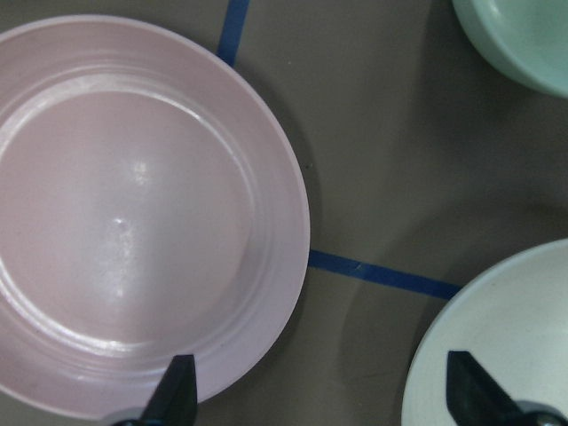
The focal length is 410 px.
Keeping the gripper still, would the pink plate at 154,221 need to go left to be in line with it? (Y/N) N.
Say whether the pink plate at 154,221 appears up or down from the white plate at 508,319 in the image. up
Gripper stays still; the white plate at 508,319 moves. Left or right in the image to align? left
